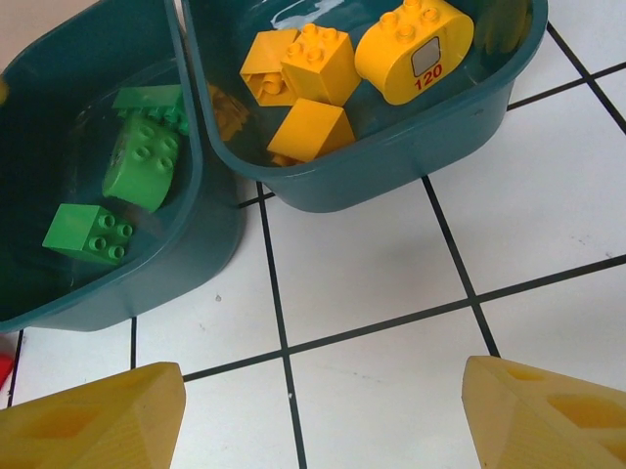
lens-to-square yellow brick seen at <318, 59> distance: 224 mm
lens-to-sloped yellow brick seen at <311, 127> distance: 217 mm
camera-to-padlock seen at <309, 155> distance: no padlock in view
